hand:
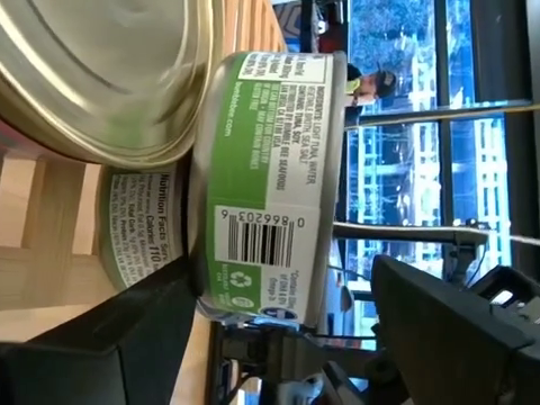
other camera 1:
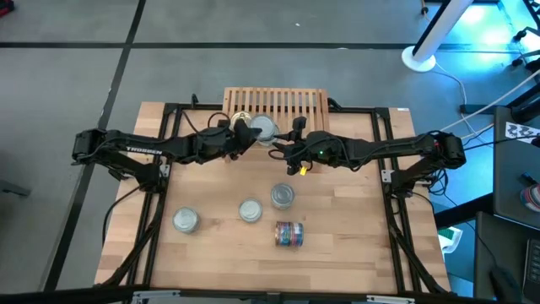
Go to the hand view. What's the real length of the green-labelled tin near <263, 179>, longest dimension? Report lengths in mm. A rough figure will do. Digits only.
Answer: 72
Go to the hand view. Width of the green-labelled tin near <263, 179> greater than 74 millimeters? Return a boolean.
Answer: False
